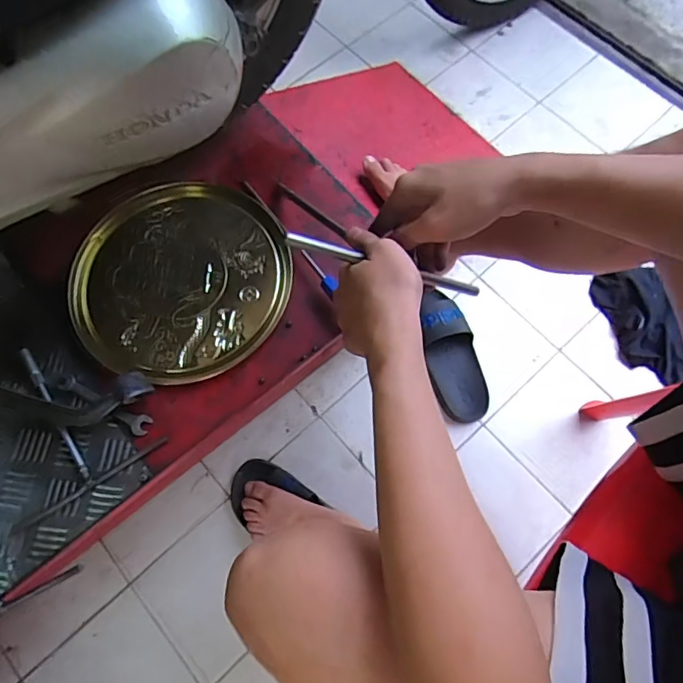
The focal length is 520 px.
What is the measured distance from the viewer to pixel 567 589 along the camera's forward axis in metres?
0.386

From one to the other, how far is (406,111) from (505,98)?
23.6cm

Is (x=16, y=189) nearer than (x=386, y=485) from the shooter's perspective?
No

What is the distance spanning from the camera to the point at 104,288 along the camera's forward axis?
619 millimetres

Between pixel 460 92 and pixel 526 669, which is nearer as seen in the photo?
pixel 526 669

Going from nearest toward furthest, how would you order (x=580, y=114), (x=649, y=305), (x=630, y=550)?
(x=630, y=550)
(x=649, y=305)
(x=580, y=114)

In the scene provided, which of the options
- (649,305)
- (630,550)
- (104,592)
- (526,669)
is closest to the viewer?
(526,669)

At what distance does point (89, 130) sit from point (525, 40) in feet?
3.676

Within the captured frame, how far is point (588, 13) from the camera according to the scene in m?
1.242

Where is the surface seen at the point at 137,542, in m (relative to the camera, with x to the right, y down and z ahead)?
(-0.330, 0.324, 0.835)

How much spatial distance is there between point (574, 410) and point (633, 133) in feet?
2.045

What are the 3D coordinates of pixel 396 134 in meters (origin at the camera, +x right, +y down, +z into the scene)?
(0.106, -0.401, 1.002)

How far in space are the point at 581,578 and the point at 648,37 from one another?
1.311 meters

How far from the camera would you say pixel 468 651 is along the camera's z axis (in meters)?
0.262

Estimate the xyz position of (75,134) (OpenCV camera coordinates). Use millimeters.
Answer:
(-183, -142, 356)

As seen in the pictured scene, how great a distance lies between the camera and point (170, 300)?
619mm

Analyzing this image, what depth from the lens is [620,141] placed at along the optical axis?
1084mm

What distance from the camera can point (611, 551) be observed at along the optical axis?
0.455 meters

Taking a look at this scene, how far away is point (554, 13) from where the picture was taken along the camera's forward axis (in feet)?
3.945

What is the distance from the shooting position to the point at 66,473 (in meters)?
0.556

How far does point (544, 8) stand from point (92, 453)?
1.317 metres

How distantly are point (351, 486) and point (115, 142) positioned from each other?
2.080ft

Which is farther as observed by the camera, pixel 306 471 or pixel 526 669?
pixel 306 471
